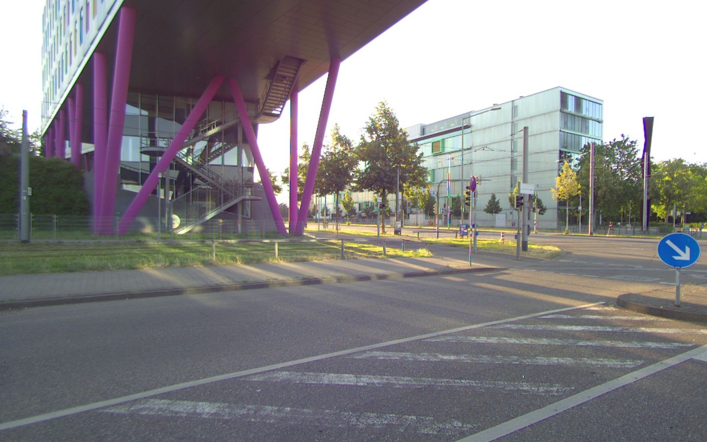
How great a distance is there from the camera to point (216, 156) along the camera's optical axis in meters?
41.3

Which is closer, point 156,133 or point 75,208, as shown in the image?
point 75,208

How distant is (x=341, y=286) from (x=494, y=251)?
1241cm

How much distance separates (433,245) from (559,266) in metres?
8.85

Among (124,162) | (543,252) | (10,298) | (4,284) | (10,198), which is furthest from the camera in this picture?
(124,162)

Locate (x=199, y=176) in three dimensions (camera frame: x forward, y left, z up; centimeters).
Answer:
(3274, 1301, 358)

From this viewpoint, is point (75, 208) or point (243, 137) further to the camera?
point (243, 137)

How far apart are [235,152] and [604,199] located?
181ft

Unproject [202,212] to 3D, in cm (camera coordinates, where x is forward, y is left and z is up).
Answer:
(2997, 1170, 62)

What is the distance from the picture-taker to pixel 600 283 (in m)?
9.76

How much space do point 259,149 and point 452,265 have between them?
892 inches

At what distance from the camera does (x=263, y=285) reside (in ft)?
30.9

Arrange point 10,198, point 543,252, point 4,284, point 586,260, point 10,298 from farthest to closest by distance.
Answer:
point 10,198 → point 543,252 → point 586,260 → point 4,284 → point 10,298

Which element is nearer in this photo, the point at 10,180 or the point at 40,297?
the point at 40,297

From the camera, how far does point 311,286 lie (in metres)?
9.17

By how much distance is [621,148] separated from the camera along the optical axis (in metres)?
69.4

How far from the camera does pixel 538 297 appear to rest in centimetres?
781

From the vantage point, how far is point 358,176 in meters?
39.7

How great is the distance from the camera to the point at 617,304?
23.4ft

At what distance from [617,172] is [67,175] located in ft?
255

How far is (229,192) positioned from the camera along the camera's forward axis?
33034mm

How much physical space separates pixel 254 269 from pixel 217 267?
3.67ft

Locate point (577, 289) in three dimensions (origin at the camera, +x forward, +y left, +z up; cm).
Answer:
(894, -528, -155)
